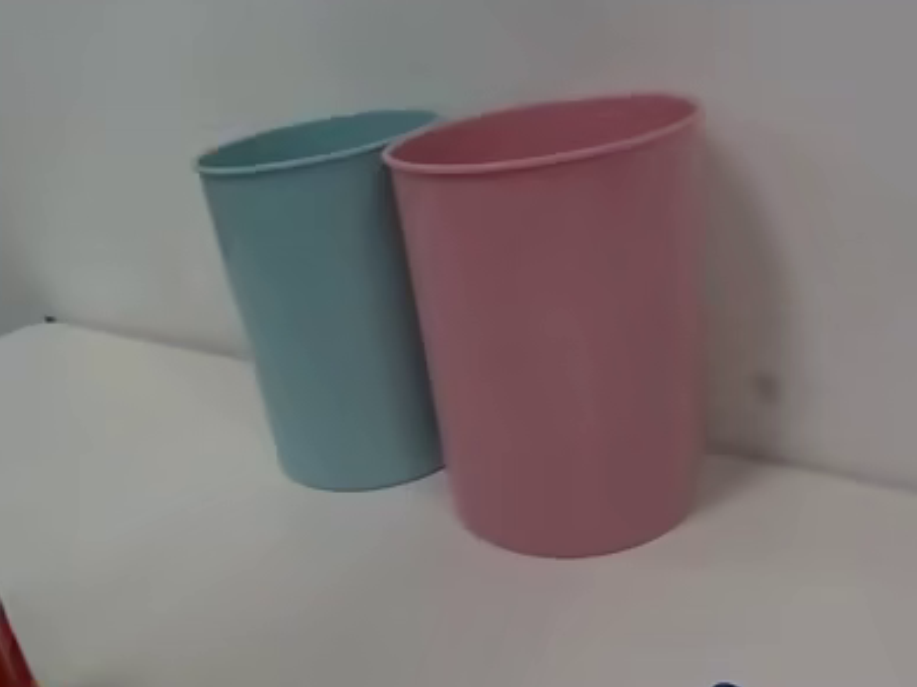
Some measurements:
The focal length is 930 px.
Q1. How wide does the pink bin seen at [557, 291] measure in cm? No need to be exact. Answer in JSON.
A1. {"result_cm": 14}

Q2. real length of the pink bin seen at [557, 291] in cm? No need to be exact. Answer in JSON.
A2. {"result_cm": 26}

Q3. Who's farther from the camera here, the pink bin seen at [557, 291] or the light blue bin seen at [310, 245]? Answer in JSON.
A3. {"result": "light blue bin"}

